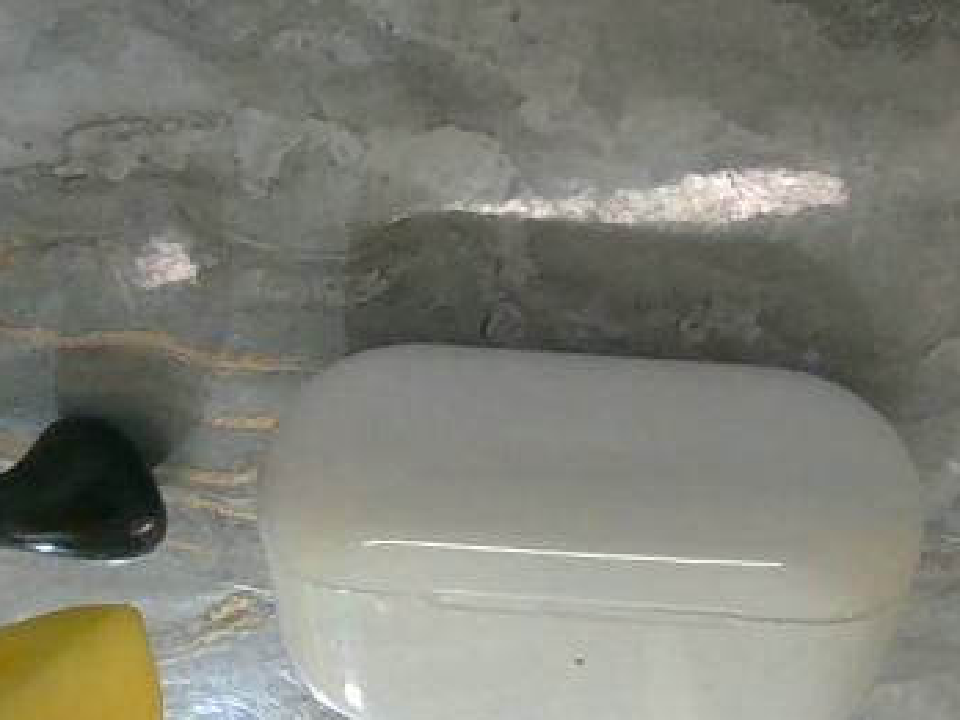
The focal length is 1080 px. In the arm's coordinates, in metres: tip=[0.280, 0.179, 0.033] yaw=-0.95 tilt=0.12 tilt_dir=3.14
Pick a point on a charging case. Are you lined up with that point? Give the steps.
Charging case: at (588, 547)
Going straight down, the gripper lands at: (603, 645)
Error right in the picture ≈ 0.000 m
Error up in the picture ≈ 0.011 m
Picture right, in the arm's axes = (cos(yaw), sin(yaw)) = (cos(-0.95), sin(-0.95)) = (0.582, -0.813)
Picture up, in the arm's axes = (-sin(yaw), cos(yaw)) = (0.813, 0.582)
Move = error right × picture right + error up × picture up = 0.000 × (0.582, -0.813) + 0.011 × (0.813, 0.582) = (0.009, 0.006) m
Target = tip + move = (0.280, 0.179) + (0.009, 0.006) = (0.289, 0.185) m
Length of the move = √(0.009² + 0.006²) = 0.011 m
Lined up (within 0.02 m)? 0.011 < 0.02, so yes
